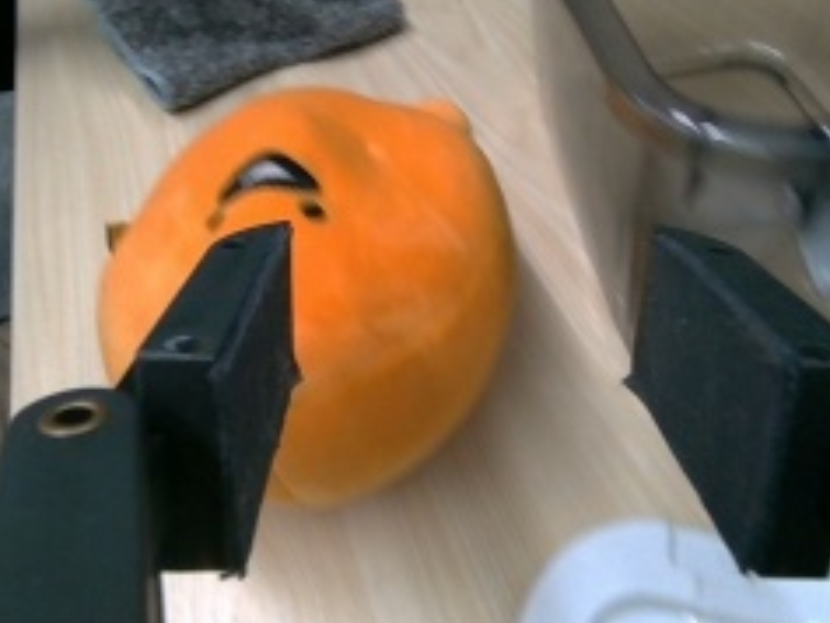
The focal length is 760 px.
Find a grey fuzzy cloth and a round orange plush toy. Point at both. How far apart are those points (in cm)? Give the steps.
Grey fuzzy cloth: at (218, 12), depth: about 41.6 cm
Round orange plush toy: at (334, 162), depth: about 20.1 cm
Difference in the image plane: about 12.8 cm
Depth difference = 41.6 - 20.1 = 21.5 cm
Total distance = sqrt(difference in the image plane^2 + depth difference^2) = sqrt(12.8^2 + 21.5^2) = 25.0 cm
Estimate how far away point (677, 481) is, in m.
0.24
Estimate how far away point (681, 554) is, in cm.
21.2
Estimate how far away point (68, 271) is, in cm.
33.4
